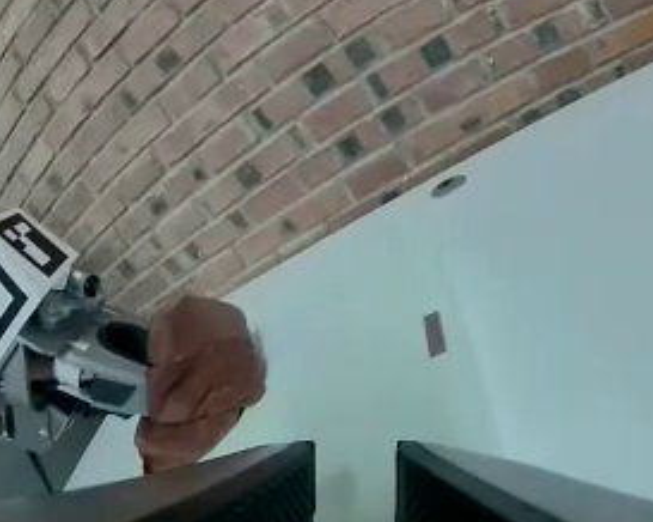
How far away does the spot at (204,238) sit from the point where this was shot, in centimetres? 69.6 centimetres or so.
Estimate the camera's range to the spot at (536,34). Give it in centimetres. Depth: 46.5 centimetres.
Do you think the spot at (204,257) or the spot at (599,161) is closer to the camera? The spot at (599,161) sits closer.
